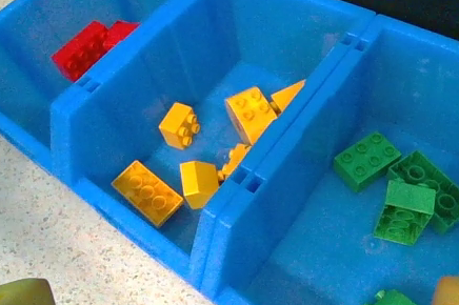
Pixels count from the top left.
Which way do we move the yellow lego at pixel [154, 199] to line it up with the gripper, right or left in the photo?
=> right
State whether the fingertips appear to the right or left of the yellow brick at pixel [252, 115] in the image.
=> left
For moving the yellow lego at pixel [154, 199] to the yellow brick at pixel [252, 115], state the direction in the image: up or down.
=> up
